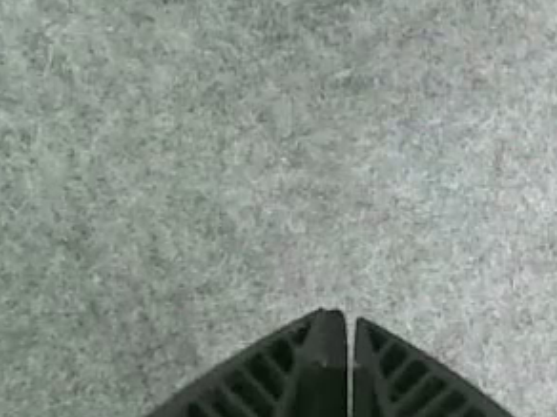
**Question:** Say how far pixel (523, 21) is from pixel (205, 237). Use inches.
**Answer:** roughly 5.0 inches

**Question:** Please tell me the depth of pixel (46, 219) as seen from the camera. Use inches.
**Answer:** roughly 10.4 inches

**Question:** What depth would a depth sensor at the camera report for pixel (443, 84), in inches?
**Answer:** roughly 11.0 inches

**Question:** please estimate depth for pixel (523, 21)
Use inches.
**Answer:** roughly 11.0 inches

